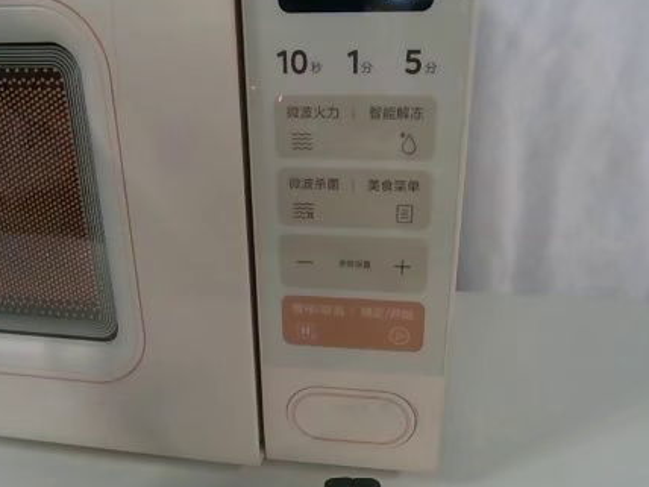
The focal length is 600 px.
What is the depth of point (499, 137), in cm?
51.3
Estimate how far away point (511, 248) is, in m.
0.548
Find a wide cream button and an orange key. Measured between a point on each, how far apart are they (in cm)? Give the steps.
Wide cream button: at (352, 417), depth ≈ 26.6 cm
Orange key: at (352, 323), depth ≈ 24.7 cm
Difference in the image plane ≈ 4.3 cm
Depth difference = 26.6 − 24.7 = 1.9 cm
Total distance = √(difference in the image plane² + depth difference²) = √(4.3² + 1.9²) = 4.7 cm
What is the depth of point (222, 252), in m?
0.244
